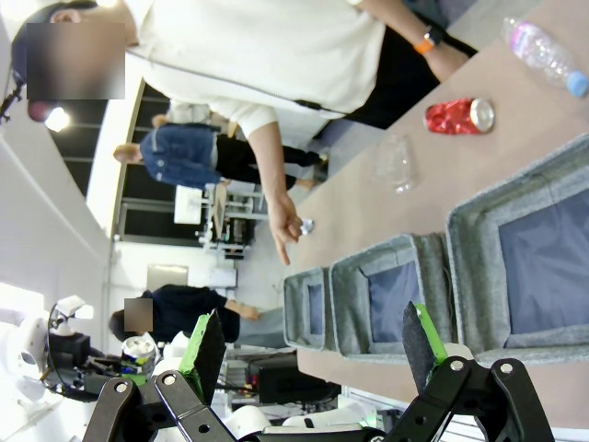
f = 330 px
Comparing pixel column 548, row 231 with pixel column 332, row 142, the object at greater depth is pixel column 332, row 142.
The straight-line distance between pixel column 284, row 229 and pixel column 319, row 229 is 256 mm.
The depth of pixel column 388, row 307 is 676 mm.
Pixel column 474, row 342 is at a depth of 398 mm.
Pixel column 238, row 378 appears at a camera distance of 2204 mm.
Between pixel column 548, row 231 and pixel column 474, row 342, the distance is 180 mm.
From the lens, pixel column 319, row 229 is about 1054 mm away.
